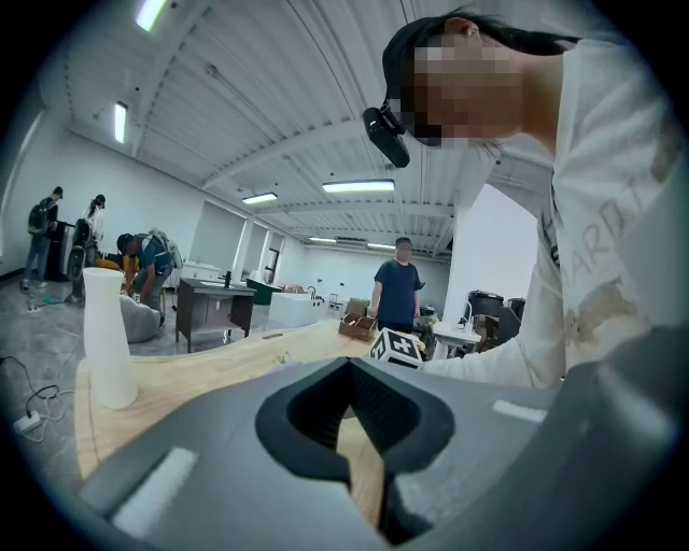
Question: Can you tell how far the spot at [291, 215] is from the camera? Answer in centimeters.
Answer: 455

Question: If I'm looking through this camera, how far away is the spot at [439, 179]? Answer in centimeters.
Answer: 207

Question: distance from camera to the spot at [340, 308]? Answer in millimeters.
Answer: 5432

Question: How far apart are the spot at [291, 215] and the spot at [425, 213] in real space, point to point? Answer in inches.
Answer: 144

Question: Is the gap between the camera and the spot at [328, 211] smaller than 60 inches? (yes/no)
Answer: no

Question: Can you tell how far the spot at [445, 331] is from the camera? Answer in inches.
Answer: 58

